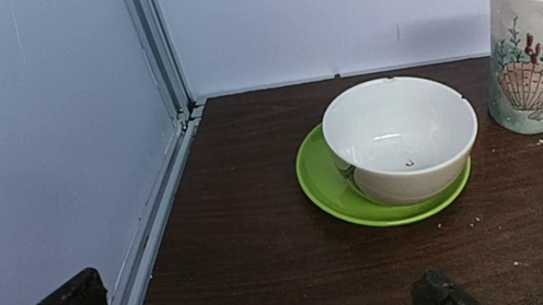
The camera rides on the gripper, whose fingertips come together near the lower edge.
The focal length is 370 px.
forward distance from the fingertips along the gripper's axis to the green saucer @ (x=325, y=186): 181 millimeters
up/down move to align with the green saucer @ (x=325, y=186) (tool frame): Down by 98 millimeters
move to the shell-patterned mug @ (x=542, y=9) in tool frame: Right by 220 millimeters, up by 64 millimeters, forward by 170 millimeters
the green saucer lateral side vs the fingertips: Right
